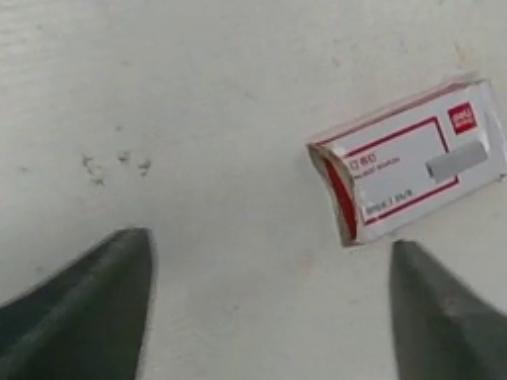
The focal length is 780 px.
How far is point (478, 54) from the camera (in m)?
0.306
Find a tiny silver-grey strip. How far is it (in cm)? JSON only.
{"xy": [456, 163], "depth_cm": 28.8}
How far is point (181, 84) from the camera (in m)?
0.262
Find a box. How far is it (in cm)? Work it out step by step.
Pixel: (412, 159)
Edge pixels: (331, 196), (500, 124)
Apparent size = sqrt((500 - 331)^2 + (196 - 124)^2) = 184 px
True size ≈ 7.0 cm
Depth = focal length * true size / apparent size = 780 * 7.0 / 184 = 29.7 cm
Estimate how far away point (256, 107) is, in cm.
27.2
